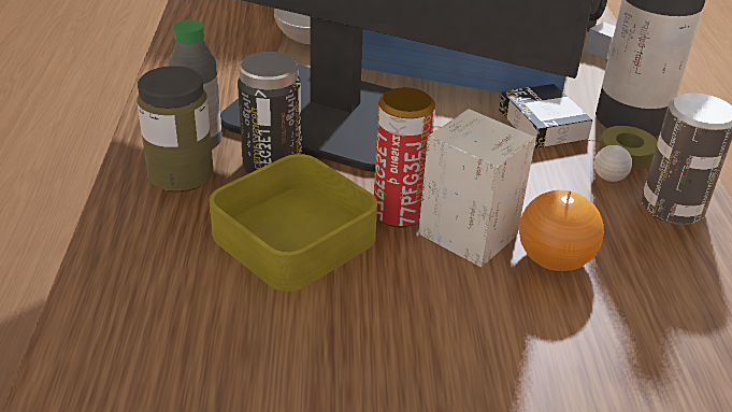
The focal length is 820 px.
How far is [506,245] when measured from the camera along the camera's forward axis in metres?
0.81

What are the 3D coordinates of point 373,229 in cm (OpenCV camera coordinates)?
(0.7, 2.3, 78.9)

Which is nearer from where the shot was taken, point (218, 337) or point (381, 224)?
point (218, 337)

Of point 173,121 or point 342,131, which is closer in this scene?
point 173,121

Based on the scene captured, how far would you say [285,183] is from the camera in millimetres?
854

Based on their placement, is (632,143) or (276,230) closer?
(276,230)

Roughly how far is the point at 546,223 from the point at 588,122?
258 mm

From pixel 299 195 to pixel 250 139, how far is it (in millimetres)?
76

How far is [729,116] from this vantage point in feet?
2.56

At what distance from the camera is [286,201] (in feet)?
2.78

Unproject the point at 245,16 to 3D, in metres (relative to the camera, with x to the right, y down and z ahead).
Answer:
(-0.176, -0.277, 1.204)

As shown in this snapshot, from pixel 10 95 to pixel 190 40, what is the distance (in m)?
1.70

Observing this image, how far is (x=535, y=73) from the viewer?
1021 mm

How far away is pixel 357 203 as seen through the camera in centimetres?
81.3

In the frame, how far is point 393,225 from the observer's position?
2.685 feet

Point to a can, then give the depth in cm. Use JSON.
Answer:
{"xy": [402, 154], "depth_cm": 76.6}

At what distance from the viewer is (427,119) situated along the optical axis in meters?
0.75

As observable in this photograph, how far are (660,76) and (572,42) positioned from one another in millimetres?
182

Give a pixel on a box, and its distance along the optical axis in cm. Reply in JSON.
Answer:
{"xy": [474, 185], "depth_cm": 73.7}

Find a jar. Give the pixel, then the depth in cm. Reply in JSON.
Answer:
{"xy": [175, 128], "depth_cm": 80.5}
